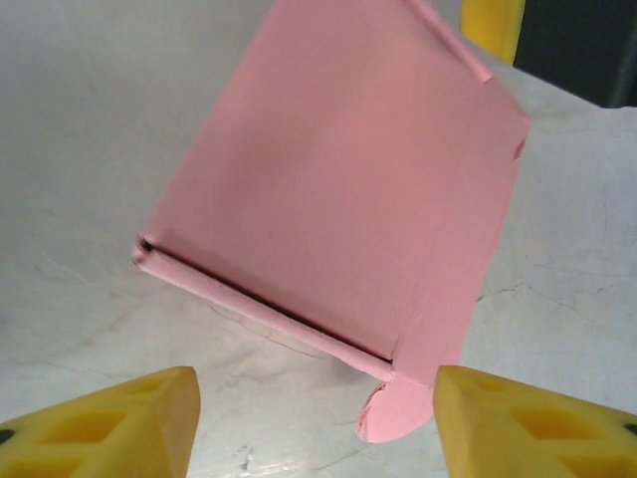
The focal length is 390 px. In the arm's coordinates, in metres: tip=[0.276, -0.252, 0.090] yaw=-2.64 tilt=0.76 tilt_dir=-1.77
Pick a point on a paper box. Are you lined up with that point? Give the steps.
Paper box: pixel (332, 208)
Going straight down, the gripper lands at: (215, 343)
Offset right in the image ≈ 0.028 m
Offset up in the image ≈ 0.052 m
Image right, in the arm's axes = (cos(yaw), sin(yaw)) = (cos(-2.64), sin(-2.64)) = (-0.877, -0.481)
Image up, in the arm's axes = (-sin(yaw), cos(yaw)) = (0.481, -0.877)
Move = offset right × image right + offset up × image up = 0.028 × (-0.877, -0.481) + 0.052 × (0.481, -0.877) = (0.000, -0.059) m
Target = tip + move = (0.276, -0.252) + (0.000, -0.059) = (0.276, -0.311) m
Distance to move = √(0.000² + (-0.059)²) = 0.059 m
Lined up (within 0.02 m)? 0.059 ≥ 0.02, so no
